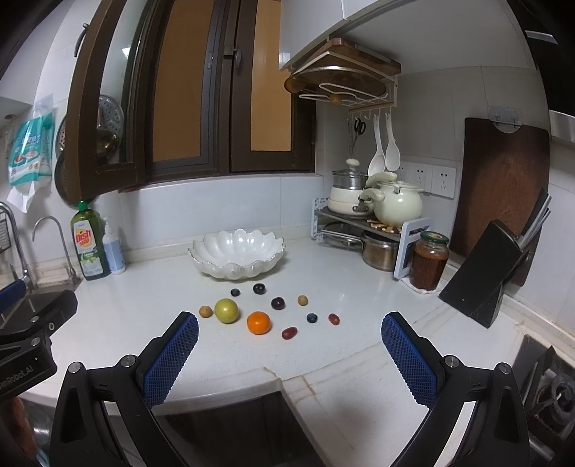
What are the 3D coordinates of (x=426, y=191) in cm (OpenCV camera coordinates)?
(43.8, -13.9, 60.7)

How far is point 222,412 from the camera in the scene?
0.838ft

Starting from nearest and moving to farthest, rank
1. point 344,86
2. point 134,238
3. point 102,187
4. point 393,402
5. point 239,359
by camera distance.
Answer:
point 393,402
point 239,359
point 102,187
point 344,86
point 134,238

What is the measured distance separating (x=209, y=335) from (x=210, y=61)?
3.208 feet

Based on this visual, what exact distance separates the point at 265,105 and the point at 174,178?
1.478 ft

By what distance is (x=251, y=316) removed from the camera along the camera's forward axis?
1.289 feet

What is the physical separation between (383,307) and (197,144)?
33.42 inches

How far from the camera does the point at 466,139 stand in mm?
422

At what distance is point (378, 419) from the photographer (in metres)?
0.20

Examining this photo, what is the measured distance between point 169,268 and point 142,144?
0.43 metres

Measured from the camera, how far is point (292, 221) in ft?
2.92

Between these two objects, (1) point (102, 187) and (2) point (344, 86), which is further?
(2) point (344, 86)

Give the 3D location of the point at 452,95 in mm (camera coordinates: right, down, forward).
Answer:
(486, -423, 434)

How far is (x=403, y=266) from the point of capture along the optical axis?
550 mm

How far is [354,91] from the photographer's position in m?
0.54

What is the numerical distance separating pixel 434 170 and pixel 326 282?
1.575 feet

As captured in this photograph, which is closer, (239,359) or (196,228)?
(239,359)

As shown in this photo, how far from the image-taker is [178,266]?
2.111 ft

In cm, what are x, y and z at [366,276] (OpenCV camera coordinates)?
(22.4, 12.0, 60.6)

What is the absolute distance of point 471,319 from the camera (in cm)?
36.9

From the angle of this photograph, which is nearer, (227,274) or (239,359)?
(239,359)

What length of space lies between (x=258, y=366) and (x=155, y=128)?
87.7 centimetres

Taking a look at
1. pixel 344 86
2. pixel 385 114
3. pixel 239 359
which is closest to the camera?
pixel 239 359
